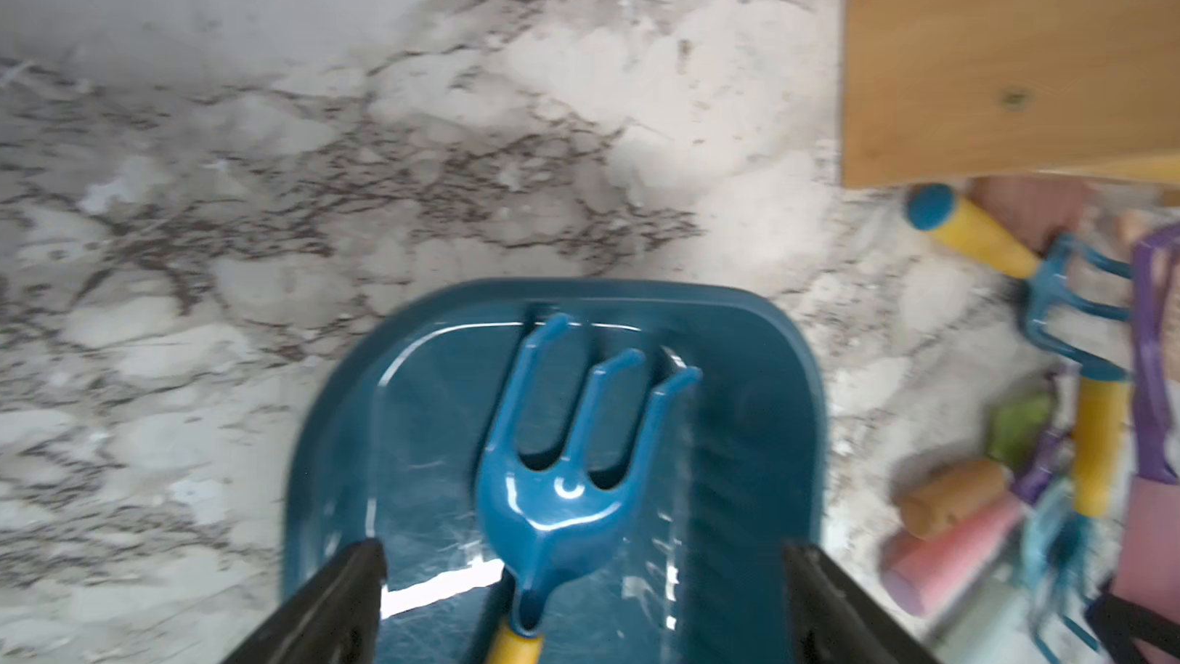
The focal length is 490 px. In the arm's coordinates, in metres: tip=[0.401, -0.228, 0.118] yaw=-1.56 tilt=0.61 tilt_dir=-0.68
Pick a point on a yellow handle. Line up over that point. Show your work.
Yellow handle: at (1101, 410)
Where the gripper would land: (473, 428)
Error right in the image: about 0.403 m
Error up in the image: about -0.026 m, after correcting for the viewing angle (in raw pixels, the point is above the landing spot)
Image right, in the arm's axes = (cos(yaw), sin(yaw)) = (cos(-1.56), sin(-1.56)) = (0.011, -1.000)
Image up, in the arm's axes = (-sin(yaw), cos(yaw)) = (1.000, 0.011)
Move = error right * image right + error up * image up = 0.403 * (0.011, -1.000) + (-0.026) * (1.000, 0.011) = (-0.022, -0.403) m
Goal = tip + move = (0.401, -0.228) + (-0.022, -0.403) = (0.379, -0.631) m
Distance to move = sqrt((-0.022)^2 + (-0.403)^2) = 0.404 m
Lined up to begin with (within 0.02 m)? 0.404 >= 0.02, so no
